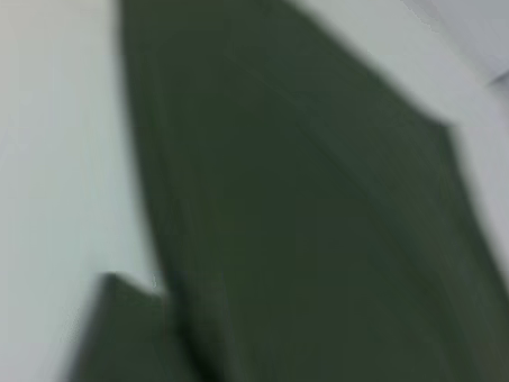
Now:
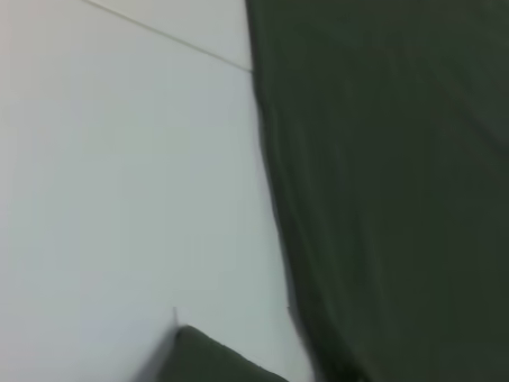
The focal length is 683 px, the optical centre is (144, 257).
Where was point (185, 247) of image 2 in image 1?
[50, 161]
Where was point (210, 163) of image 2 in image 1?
[83, 96]
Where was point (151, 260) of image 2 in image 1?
[15, 162]
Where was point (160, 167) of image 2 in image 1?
[33, 85]
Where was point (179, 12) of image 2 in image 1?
out of view
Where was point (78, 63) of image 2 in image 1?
out of view
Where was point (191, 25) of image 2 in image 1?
out of view
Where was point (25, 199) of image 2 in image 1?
out of view
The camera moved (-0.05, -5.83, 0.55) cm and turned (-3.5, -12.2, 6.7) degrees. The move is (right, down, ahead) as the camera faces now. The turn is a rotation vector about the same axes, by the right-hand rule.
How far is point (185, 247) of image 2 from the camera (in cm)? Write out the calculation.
In image 1: (50, 161)
Lens distortion: small
With the camera's turn undone = (50, 161) rotated by (3.5, 12.2, -6.7) degrees = (183, 122)
Disparity in y = 122 − 247 = -125 px
Pixels from centre = 122 − 257 = -135 px
Depth = (focal length × move down − pixels from centre × move ahead) ÷ disparity = (683 × (-5.83) − (-135) × 0.55) ÷ (-125) = (-3981.89 − (-74.25)) ÷ (-125) = -3907.64 ÷ (-125) = 31.3 cm
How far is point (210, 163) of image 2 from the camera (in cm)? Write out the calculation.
In image 1: (83, 96)
Lens distortion: small
With the camera's turn undone = (83, 96) rotated by (3.5, 12.2, -6.7) degrees = (208, 51)
Disparity in y = 51 − 163 = -112 px
Pixels from centre = 51 − 257 = -206 px
Depth = (focal length × move down − pixels from centre × move ahead) ÷ disparity = (683 × (-5.83) − (-206) × 0.55) ÷ (-112) = (-3981.89 − (-113.3)) ÷ (-112) = -3868.59 ÷ (-112) = 34.5 cm
